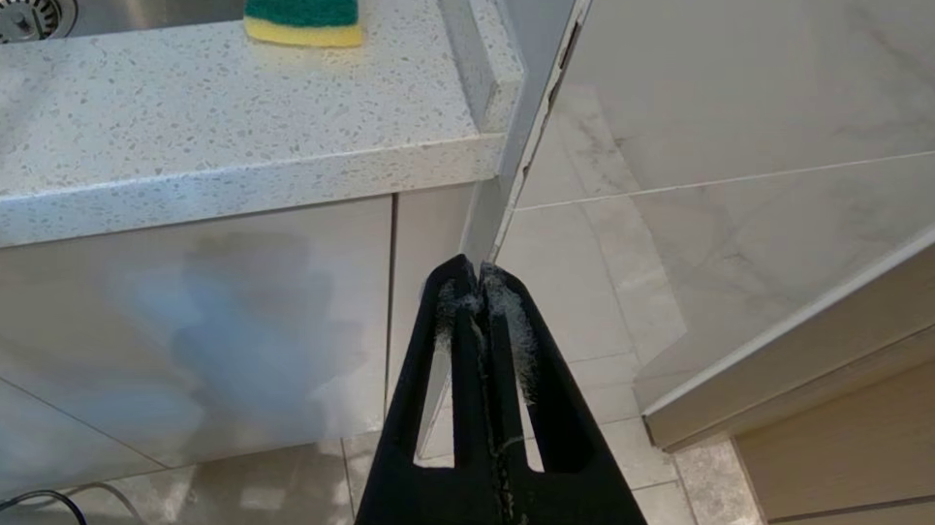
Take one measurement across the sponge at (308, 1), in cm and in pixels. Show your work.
Real span ≈ 5.5 cm
Endpoints: (246, 1), (357, 1)
Span in the image = 357 − 246 = 111 px
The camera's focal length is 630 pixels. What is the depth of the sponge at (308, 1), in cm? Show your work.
Depth = focal length × real span ÷ span in the image = 630 × 5.5 ÷ 111 = 31.2 cm
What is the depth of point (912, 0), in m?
0.248
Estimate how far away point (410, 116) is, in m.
0.307
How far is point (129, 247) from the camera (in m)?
0.357
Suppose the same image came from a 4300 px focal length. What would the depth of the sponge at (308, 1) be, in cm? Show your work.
Depth = focal length × real span ÷ span in the image = 4300 × 5.5 ÷ 111 = 213.1 cm
